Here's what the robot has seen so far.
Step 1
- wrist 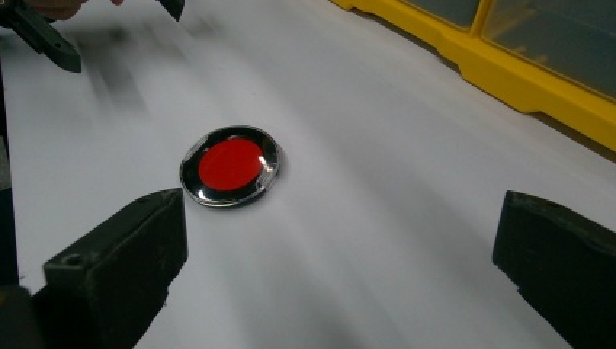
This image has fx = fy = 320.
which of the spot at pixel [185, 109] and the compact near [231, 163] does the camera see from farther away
The spot at pixel [185, 109]
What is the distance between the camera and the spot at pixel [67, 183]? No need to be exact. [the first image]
8 in
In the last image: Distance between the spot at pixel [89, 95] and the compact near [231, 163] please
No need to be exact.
7 in
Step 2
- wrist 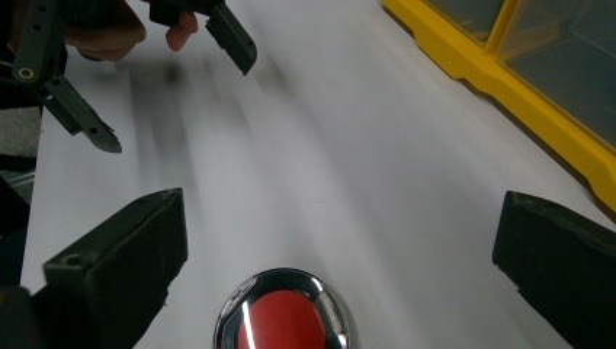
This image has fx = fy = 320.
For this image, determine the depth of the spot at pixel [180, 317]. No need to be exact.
6 in
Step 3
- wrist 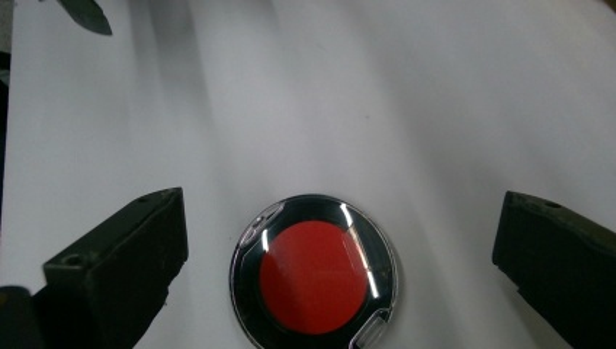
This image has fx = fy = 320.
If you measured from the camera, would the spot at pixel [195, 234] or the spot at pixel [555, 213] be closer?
The spot at pixel [555, 213]
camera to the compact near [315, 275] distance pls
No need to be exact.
5 in
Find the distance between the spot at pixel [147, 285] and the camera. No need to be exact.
3 in
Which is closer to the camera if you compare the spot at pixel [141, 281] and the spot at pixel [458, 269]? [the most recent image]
The spot at pixel [141, 281]
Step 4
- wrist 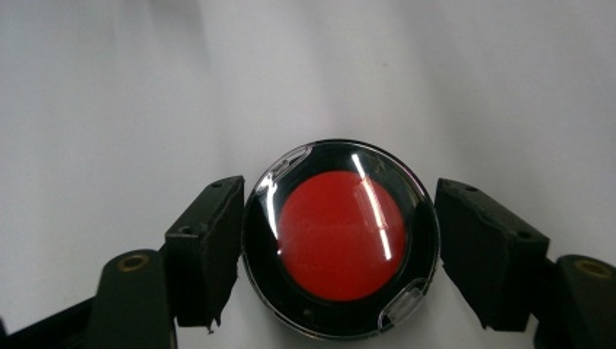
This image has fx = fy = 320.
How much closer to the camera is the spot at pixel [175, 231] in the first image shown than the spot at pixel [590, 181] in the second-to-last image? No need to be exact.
2 in
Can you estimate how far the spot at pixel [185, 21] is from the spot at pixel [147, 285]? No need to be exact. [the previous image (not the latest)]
7 in
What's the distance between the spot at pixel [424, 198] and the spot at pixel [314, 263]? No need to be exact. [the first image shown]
3 in
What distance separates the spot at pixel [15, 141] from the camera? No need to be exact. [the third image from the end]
48 in
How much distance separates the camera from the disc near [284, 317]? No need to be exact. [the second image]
6 in
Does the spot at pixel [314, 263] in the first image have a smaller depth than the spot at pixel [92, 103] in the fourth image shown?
Nope
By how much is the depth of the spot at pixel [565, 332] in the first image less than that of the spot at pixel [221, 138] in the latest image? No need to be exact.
2 in
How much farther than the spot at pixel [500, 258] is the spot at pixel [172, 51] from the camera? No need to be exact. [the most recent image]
3 in
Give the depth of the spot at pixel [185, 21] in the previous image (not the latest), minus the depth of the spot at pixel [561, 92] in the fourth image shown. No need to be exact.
2 in
